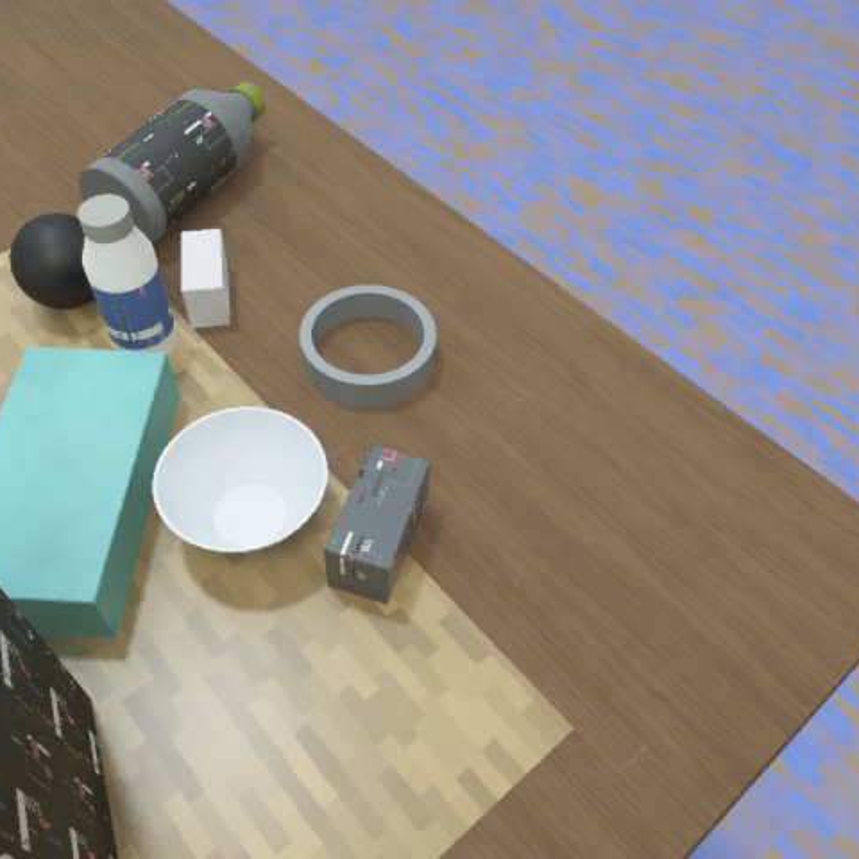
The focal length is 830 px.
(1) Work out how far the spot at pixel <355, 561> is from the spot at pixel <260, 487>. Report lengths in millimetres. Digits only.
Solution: 100
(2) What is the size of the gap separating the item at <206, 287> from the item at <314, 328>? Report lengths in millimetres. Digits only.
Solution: 58
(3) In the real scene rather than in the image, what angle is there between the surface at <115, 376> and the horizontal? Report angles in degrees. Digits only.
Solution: 0
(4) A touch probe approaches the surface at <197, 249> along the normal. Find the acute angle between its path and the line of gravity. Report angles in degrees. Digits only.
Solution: 0
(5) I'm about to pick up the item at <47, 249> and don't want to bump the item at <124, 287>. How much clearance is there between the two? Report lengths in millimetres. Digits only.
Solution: 19
